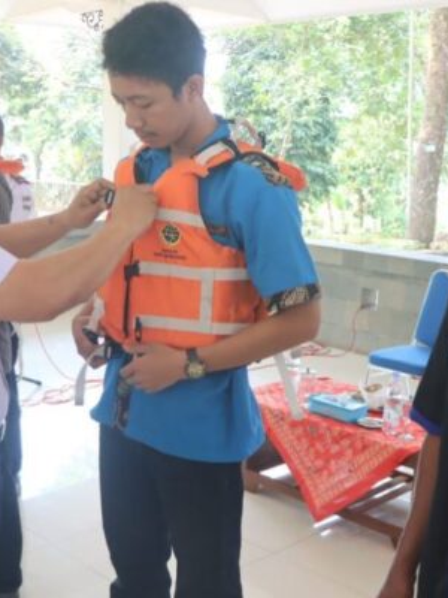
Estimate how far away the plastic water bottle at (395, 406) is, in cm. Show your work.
Edges: (395, 373), (397, 438)
Actual size ~ 26.2 cm
Apparent size = sqrt((397 - 395)**2 + (438 - 373)**2) = 65 px
Focal length ~ 770 px
Distance = focal length * actual size / apparent size = 770 * 26.2 / 65 = 310.4 cm
